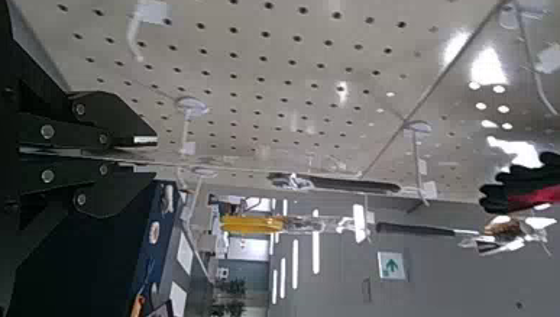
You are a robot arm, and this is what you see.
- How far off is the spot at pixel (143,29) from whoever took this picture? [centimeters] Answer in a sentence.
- In this image, the depth of the spot at pixel (143,29) is roughly 28.4 cm.
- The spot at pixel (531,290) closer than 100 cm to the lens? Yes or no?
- no
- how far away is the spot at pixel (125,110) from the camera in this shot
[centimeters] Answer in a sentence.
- The z-distance from the camera to the spot at pixel (125,110) is 12.9 cm.
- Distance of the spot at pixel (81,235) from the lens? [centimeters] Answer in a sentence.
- By my estimate, the spot at pixel (81,235) is 147.7 cm from the camera.
